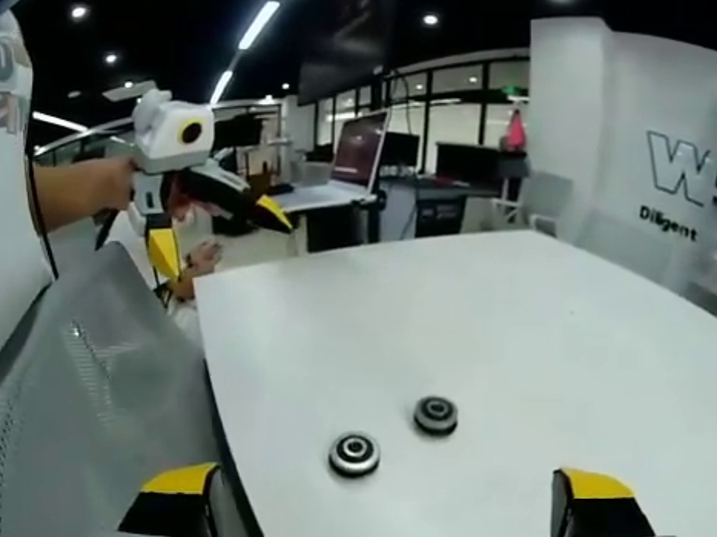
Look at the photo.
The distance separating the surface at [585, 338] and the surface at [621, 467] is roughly 268 mm.
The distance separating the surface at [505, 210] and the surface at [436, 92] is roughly 2219 mm.
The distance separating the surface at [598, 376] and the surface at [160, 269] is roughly 528 mm.
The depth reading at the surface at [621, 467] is 198 mm.
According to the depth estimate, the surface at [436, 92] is 3578 mm from the camera.
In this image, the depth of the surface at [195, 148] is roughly 274 mm.
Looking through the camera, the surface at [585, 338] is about 427 mm away.
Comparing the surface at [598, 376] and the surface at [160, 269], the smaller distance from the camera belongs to the surface at [160, 269].
